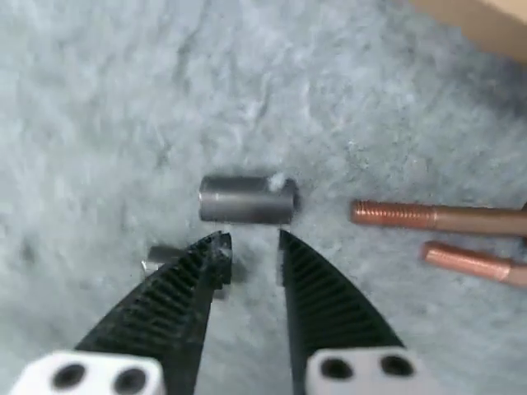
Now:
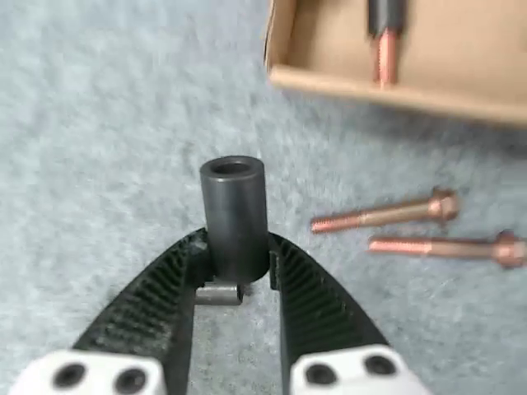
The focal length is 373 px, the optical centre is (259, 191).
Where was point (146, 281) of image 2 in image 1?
on the gripper
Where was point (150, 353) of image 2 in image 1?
on the gripper
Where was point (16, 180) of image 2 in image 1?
out of view
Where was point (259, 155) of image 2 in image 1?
[302, 92]
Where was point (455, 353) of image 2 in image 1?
[475, 386]
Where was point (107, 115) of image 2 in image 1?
out of view
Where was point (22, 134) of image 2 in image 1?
out of view
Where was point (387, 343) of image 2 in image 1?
on the gripper
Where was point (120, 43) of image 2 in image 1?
out of view
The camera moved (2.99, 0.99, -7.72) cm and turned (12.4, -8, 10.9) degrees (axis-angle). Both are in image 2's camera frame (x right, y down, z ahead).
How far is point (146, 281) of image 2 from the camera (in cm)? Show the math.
Match in image 1: it moves with the camera, so can't triangulate
Depth ≈ 10.6 cm
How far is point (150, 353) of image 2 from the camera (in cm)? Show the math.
Match in image 1: it moves with the camera, so can't triangulate
Depth ≈ 8.2 cm
